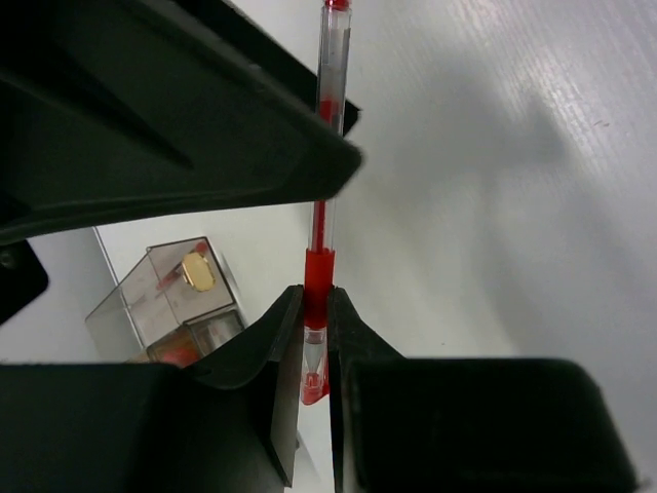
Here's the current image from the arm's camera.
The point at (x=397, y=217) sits 28.4 centimeters from the camera.
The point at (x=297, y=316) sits 11.9 centimeters from the camera.
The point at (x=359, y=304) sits 31.9 centimeters from the camera.
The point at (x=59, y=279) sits 57.7 centimeters from the camera.
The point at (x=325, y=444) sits 37.6 centimeters from the camera.
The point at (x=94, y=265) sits 61.8 centimeters from the camera.
